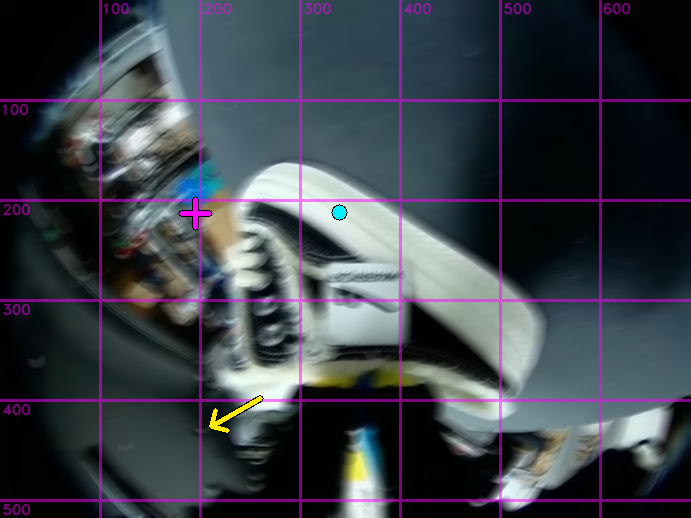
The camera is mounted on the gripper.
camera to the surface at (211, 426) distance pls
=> 245.4 cm
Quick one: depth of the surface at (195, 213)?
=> 76.8 cm
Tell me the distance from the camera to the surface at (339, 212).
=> 11.6 cm
